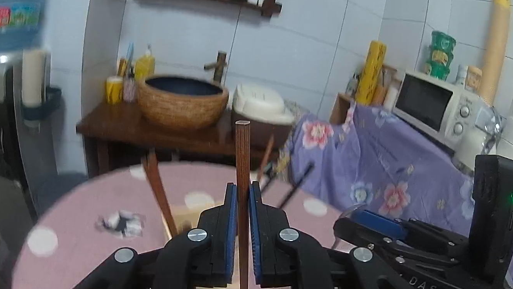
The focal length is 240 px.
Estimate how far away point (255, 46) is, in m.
1.193
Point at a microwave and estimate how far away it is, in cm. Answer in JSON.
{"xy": [438, 109], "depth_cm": 75.6}
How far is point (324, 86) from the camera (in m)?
1.346
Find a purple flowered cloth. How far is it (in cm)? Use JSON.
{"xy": [374, 161], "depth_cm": 98.9}
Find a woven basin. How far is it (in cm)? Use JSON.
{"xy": [172, 102], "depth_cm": 79.5}
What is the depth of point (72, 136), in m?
0.801
